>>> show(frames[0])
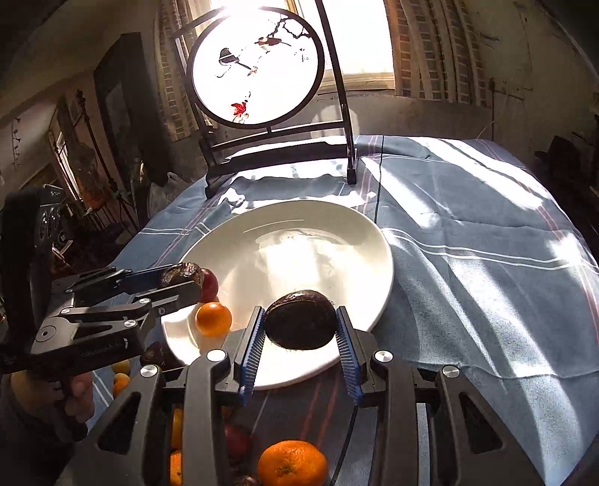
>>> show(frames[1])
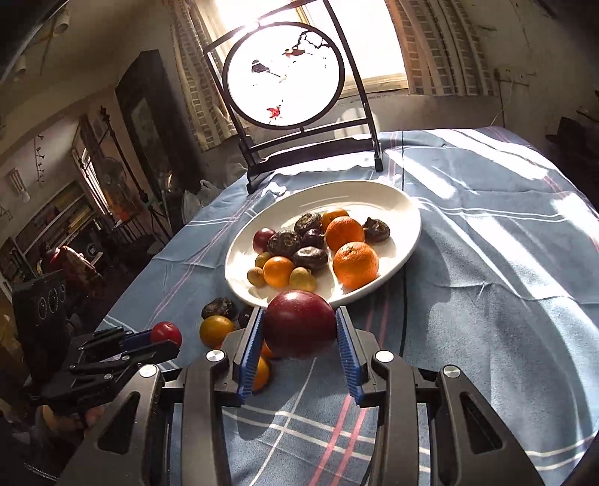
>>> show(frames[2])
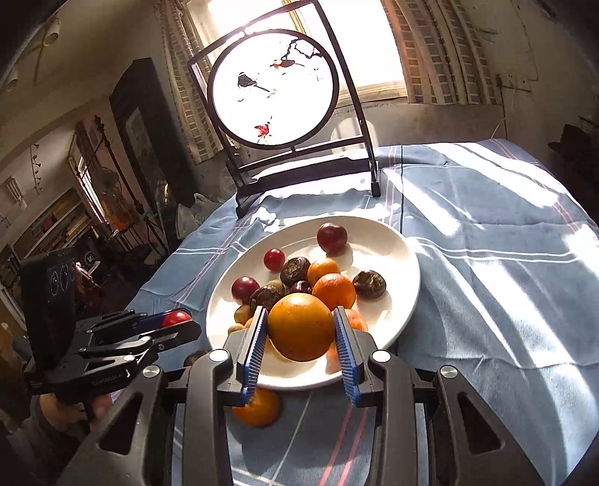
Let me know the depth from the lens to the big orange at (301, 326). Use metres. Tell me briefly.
Around 0.104m.
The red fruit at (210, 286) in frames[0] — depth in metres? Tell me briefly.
Depth: 0.232m.
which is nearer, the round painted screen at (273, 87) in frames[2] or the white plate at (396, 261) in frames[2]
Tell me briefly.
The white plate is in front.
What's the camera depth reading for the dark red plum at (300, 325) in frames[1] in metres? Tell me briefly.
Approximately 0.111m.
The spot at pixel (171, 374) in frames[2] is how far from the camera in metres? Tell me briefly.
Estimated at 0.071m.
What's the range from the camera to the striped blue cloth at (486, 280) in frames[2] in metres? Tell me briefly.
It's about 0.198m away.
